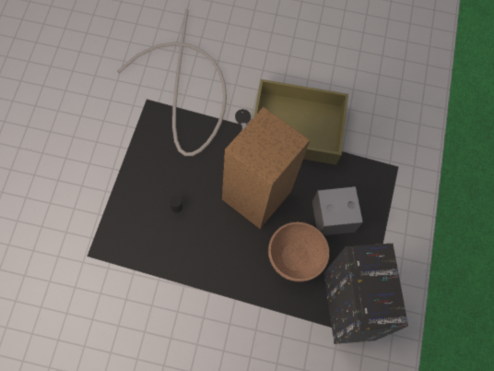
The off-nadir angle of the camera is 22°.
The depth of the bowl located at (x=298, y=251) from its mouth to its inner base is 36 millimetres.
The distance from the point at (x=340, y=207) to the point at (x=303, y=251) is 93 millimetres.
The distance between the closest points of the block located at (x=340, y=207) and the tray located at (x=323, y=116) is 62 millimetres.
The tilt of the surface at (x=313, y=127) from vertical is 90°.
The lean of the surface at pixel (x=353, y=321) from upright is 1°.
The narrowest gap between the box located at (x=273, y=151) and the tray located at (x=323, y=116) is 24 millimetres.
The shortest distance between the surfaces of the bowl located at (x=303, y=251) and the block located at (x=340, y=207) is 6 millimetres.
